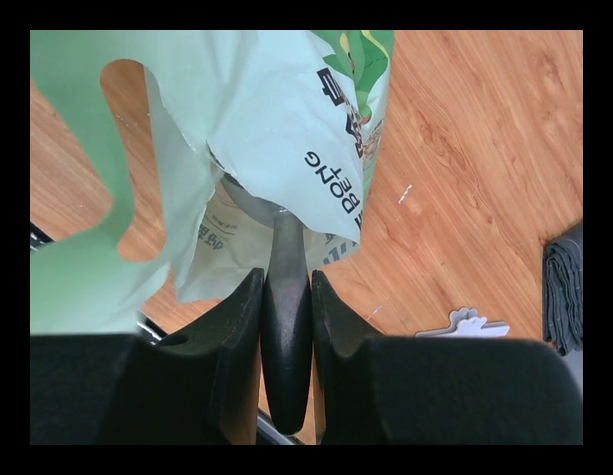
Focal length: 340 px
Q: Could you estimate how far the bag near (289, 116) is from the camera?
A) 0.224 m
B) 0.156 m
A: B)
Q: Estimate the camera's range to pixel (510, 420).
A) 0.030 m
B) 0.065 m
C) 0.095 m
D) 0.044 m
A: A)
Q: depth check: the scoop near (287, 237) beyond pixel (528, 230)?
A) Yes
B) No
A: B)
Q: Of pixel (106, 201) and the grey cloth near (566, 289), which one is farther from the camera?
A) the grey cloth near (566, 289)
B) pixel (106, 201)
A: A)
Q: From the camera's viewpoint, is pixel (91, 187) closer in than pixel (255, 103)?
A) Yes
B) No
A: B)
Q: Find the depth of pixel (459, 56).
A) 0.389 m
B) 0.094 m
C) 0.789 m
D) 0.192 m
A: A)
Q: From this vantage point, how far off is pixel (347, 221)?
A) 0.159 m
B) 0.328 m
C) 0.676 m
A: A)
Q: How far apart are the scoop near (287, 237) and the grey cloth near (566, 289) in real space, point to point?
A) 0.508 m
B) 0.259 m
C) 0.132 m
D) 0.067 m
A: A)
